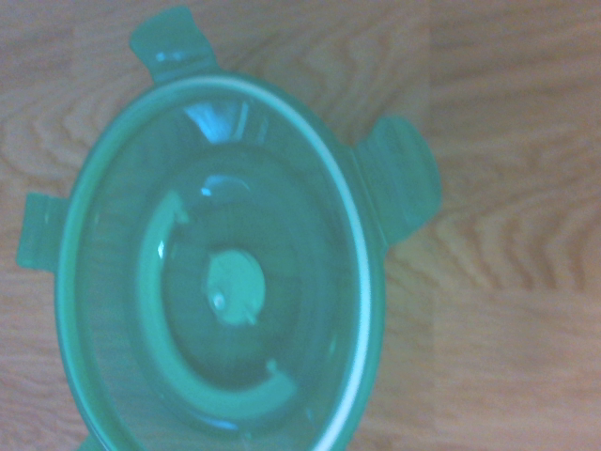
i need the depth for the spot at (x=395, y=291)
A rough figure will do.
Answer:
19 cm
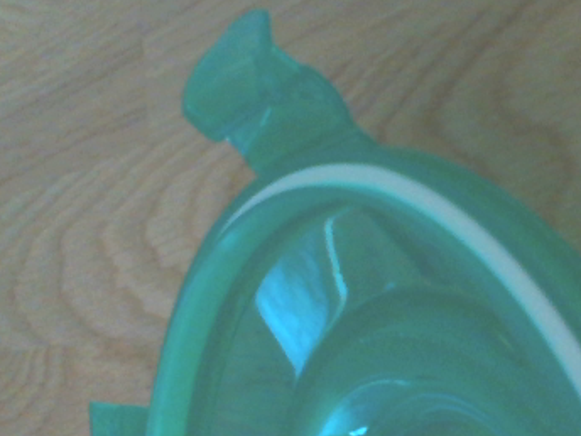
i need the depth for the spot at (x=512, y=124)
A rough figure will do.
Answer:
15 cm
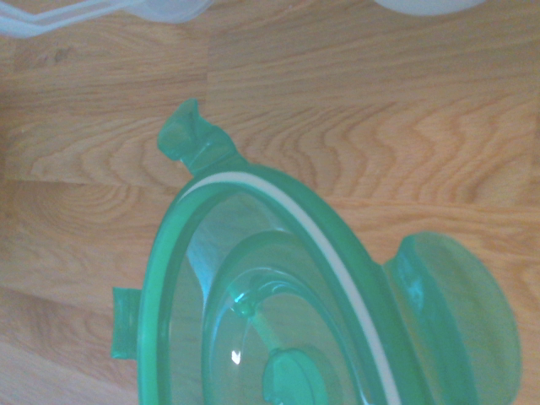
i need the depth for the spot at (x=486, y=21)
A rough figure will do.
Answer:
22 cm
